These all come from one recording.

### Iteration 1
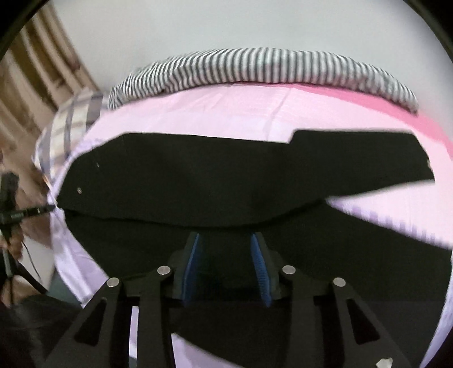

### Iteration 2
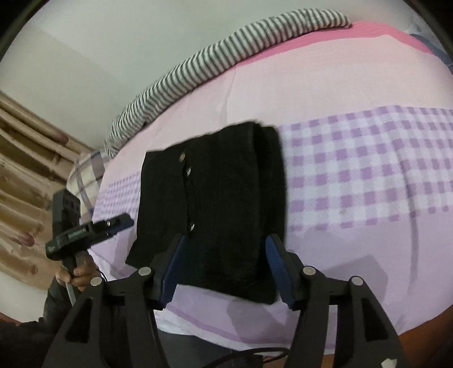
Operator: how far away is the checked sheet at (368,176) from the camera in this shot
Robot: 13 centimetres.
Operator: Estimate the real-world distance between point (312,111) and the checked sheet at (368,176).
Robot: 11 centimetres.
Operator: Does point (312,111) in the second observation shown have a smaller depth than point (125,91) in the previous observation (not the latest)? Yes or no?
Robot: Yes.
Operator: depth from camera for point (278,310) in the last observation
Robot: 13 centimetres.
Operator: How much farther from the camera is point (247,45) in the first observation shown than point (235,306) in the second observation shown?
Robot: 22 centimetres.
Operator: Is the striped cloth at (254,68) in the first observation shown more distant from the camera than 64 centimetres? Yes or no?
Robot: No.
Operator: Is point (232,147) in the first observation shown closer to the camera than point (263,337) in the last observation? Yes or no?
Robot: No.
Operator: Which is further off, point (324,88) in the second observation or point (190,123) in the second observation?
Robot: Point (190,123) in the second observation.
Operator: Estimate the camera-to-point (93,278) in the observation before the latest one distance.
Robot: 19 centimetres.
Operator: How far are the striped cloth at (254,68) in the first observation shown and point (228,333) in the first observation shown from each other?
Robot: 45 centimetres.
